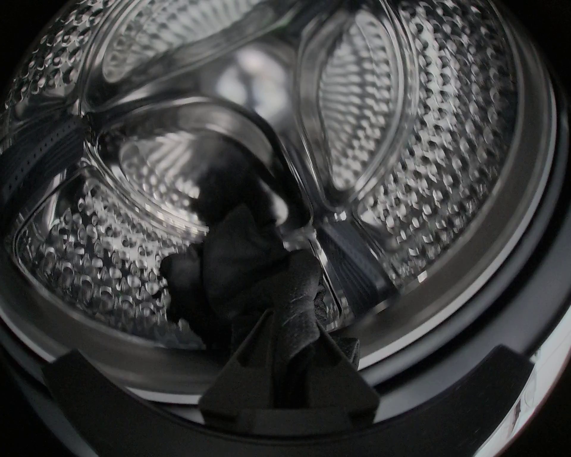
The distance from the camera to the point at (310, 153) exceeds that to the point at (183, 137) by 5.0 centimeters.
Seen from the camera, the point at (170, 151) lies at a depth of 15.7 centimeters.
Of the point at (302, 163) and the point at (248, 130), the shallower in depth is the point at (248, 130).
distance from the point at (302, 163) to the point at (170, 151) is roughly 17.8 centimeters
Relative to the camera, the point at (328, 176) sits at a depth of 23.9 centimeters.
From where the picture was taken, the point at (286, 111) is about 15.3 centimeters away.
The distance from the point at (286, 111) to the point at (328, 176) is 12.0 centimeters.
